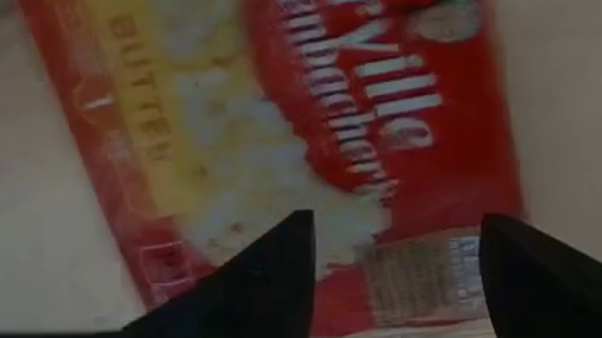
Find the depth of the surface at (29, 148).
14.7 cm.
Guess how far the surface at (493, 86) is from the lens.
11.3 cm.
Which of the surface at (483, 232) or the surface at (213, 184) is the shorter distance from the camera?
The surface at (483, 232).
From the camera, how far is the surface at (306, 115)?
12.0 cm.
Which one is closer up, the surface at (94, 86) or the surface at (287, 335)?
The surface at (287, 335).
